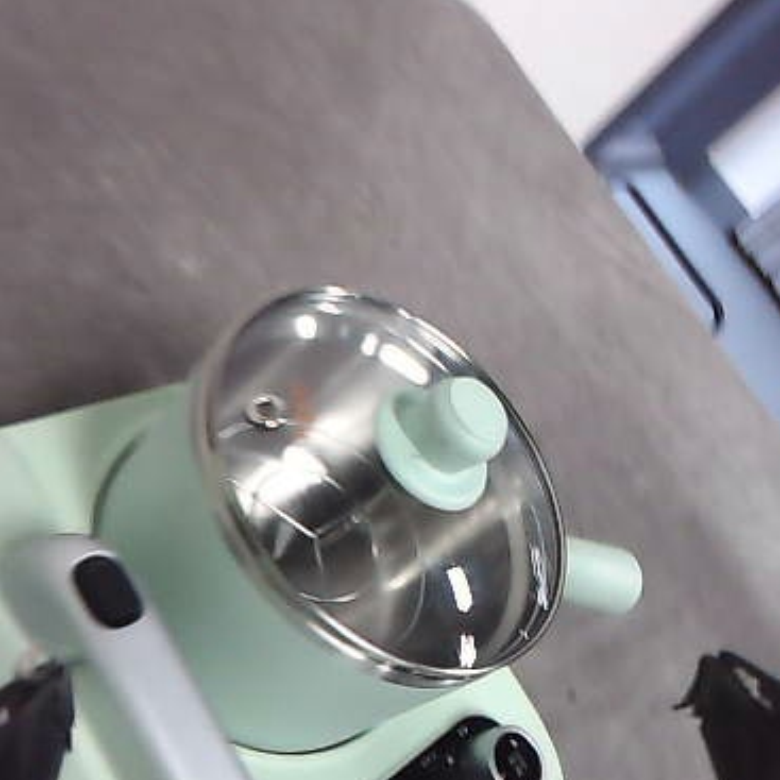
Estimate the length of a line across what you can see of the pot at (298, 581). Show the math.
Real span: about 14.1 cm
Edge pixels: (230, 333), (456, 685)
Span in pixels = sqrt((456 - 230)^2 + (685 - 333)^2) = 418 px
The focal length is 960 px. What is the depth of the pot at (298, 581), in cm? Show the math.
Depth = focal length * real span / span in pixels = 960 * 14.1 / 418 = 32.4 cm
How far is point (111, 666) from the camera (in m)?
0.27
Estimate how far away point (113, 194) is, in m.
0.54
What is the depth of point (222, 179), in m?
0.61
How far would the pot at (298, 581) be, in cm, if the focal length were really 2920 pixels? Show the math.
Depth = focal length * real span / span in pixels = 2920 * 14.1 / 418 = 98.5 cm
